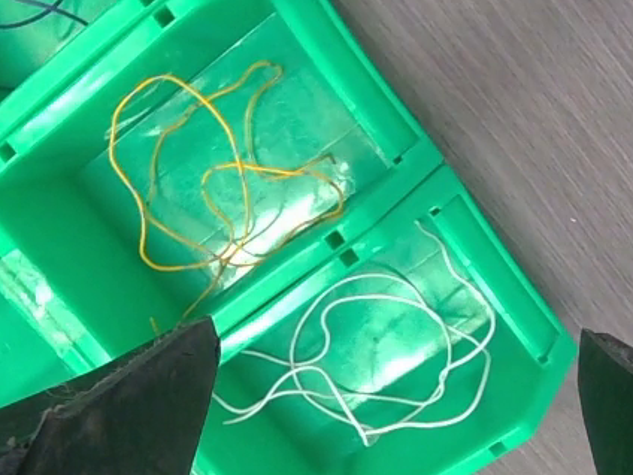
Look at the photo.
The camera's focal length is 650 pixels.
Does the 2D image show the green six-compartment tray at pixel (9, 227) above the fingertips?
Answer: Yes.
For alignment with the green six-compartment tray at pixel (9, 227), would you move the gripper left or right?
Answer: Left, judging by the image.
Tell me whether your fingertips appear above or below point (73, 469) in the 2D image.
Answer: In the 2D image, the fingertips are above point (73, 469).
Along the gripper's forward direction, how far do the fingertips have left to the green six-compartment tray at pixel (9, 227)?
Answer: 10.9 cm.
